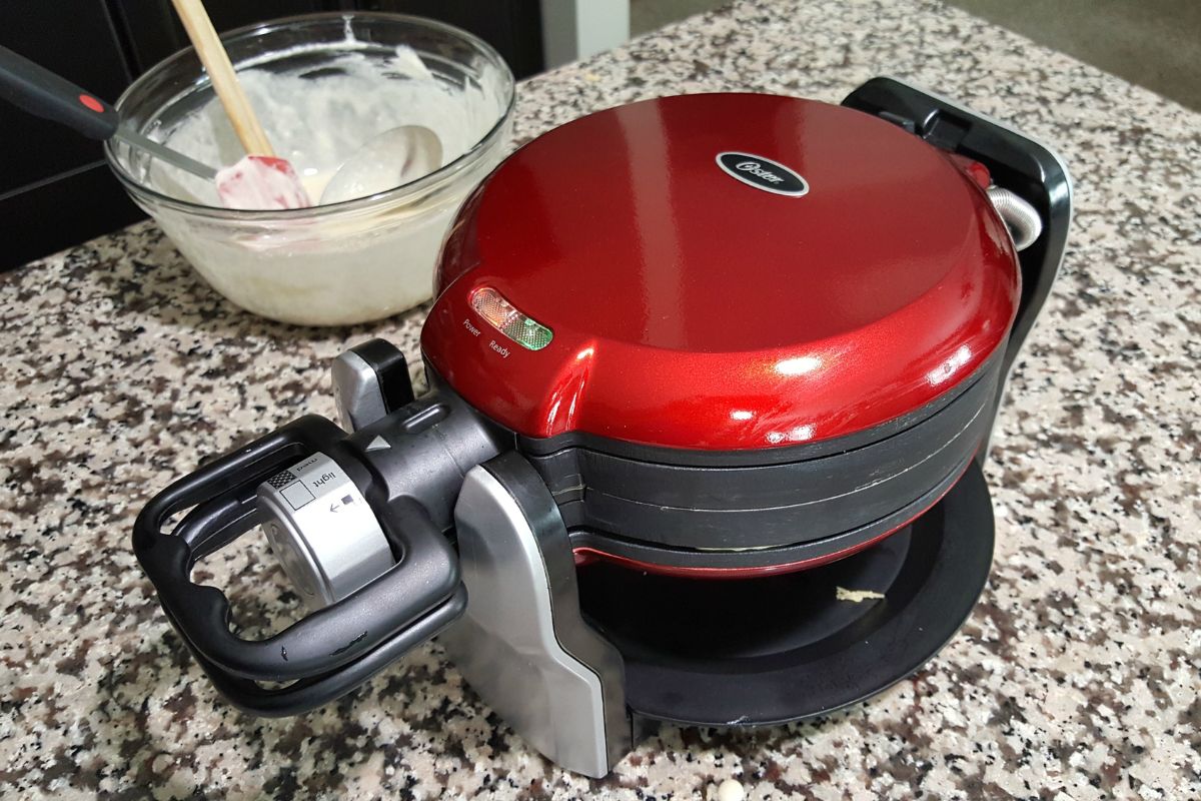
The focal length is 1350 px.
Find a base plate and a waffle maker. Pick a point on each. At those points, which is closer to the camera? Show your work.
Base plate: at (795, 621), depth ≈ 56.0 cm
Waffle maker: at (660, 424), depth ≈ 45.9 cm
Compare the depths: 45.9 < 56.0
Closer: waffle maker
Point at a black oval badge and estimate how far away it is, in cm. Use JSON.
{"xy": [763, 173], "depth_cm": 52.9}
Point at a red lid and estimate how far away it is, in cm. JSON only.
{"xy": [725, 276], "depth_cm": 48.2}
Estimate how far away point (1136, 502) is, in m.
0.626
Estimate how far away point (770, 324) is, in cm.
46.6
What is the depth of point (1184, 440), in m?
0.653
